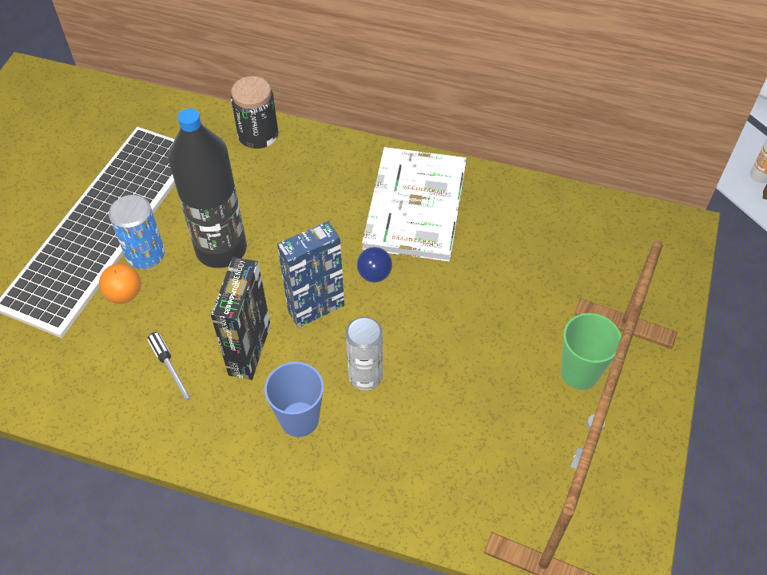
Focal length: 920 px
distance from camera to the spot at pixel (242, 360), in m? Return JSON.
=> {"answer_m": 1.37}
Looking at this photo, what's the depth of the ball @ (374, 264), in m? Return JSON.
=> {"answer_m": 1.47}
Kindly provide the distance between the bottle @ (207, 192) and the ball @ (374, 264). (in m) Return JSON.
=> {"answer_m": 0.29}
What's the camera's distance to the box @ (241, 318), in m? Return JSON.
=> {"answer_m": 1.29}
